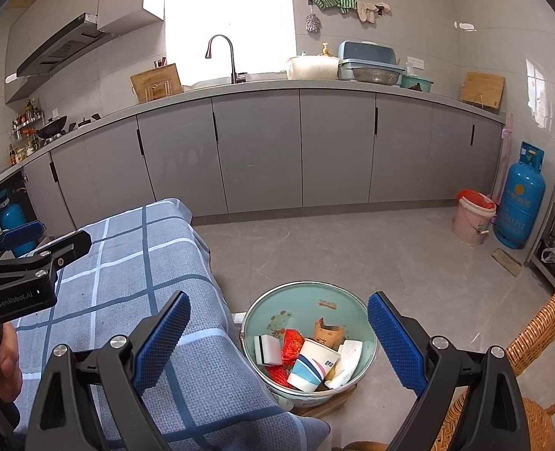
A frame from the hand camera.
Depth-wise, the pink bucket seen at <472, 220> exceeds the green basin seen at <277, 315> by 51.4 centimeters.
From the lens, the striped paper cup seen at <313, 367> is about 33.0 centimeters away.
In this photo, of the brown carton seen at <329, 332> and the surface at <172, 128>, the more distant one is the surface at <172, 128>.
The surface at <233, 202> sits 129.7 centimeters from the camera.
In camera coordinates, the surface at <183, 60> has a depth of 127.6 centimeters.
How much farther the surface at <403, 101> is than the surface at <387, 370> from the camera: 45.1 centimeters.
